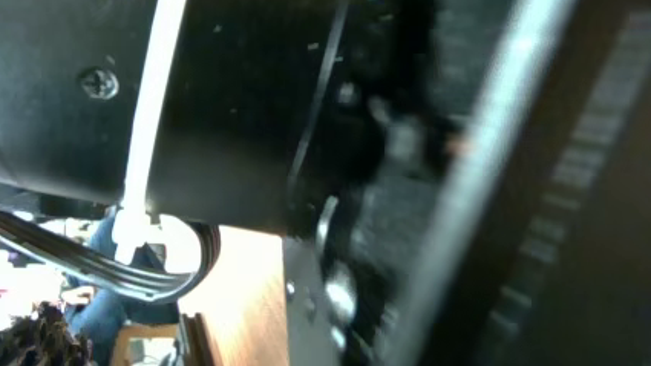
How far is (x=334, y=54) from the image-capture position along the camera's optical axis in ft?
0.14

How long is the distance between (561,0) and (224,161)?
0.03 metres

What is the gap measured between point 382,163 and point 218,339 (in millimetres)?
452

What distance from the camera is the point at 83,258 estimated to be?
4.02 inches

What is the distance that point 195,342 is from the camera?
0.49 meters

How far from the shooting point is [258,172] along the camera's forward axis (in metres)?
0.05

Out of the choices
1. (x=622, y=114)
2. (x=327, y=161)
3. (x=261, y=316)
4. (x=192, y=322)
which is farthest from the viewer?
(x=192, y=322)

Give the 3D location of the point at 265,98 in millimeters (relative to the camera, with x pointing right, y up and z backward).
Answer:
(-5, 8, -44)

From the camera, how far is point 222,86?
4.3cm

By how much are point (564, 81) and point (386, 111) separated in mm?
19

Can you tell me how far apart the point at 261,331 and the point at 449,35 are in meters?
0.37

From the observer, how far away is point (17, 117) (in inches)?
1.74

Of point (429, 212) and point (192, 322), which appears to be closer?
point (429, 212)

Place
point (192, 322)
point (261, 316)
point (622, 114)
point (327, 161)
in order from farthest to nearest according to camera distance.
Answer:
point (192, 322)
point (261, 316)
point (327, 161)
point (622, 114)

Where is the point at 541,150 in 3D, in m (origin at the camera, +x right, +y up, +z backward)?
(0.013, 0.002, -0.029)

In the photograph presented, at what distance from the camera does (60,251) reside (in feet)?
0.33

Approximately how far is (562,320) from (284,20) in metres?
0.03

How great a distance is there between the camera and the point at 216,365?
1.505ft

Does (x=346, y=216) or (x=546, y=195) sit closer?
(x=546, y=195)

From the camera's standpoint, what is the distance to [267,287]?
37.9cm

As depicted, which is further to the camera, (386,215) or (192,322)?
(192,322)

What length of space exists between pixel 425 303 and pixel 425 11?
0.078ft

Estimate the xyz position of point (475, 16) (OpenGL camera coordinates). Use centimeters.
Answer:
(1.1, 1.3, -3.7)
